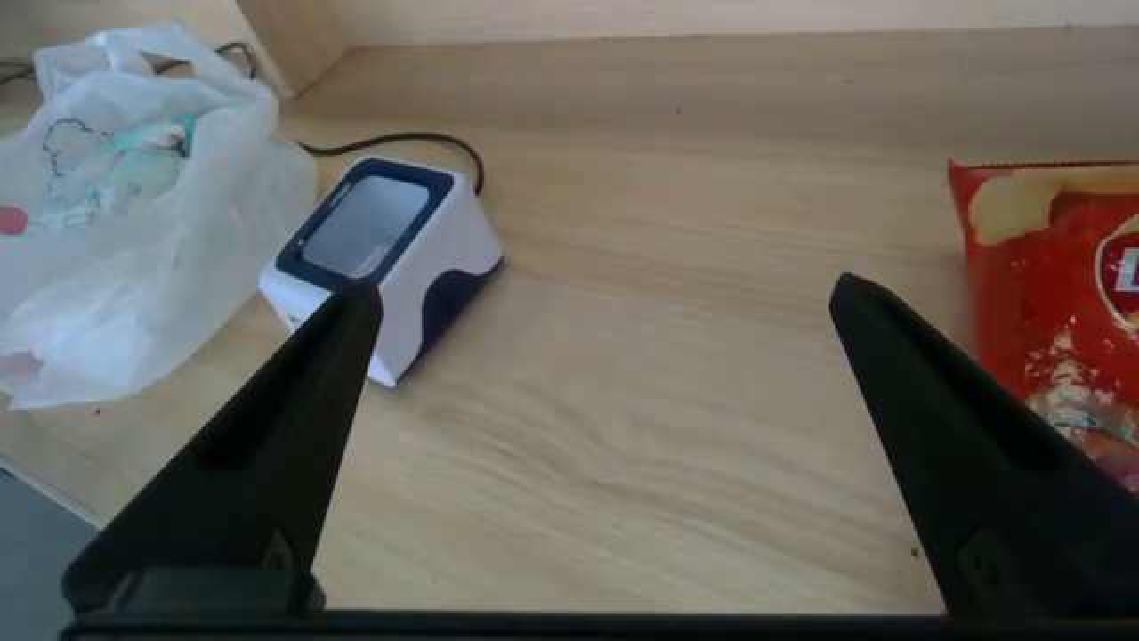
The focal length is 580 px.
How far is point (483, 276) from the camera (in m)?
0.356
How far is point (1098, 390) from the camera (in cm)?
19.1
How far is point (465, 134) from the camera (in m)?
0.500
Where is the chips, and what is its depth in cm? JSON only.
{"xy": [1059, 303], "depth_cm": 21.2}
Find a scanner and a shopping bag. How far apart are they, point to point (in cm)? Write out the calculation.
Scanner: at (383, 267), depth ≈ 29.7 cm
Shopping bag: at (125, 267), depth ≈ 34.3 cm
Gap in the image plane ≈ 17.2 cm
Depth gap = 34.3 - 29.7 = 4.6 cm
Straight-line distance = sqrt(gap in the image plane^2 + depth gap^2) = sqrt(17.2^2 + 4.6^2) = 17.8 cm
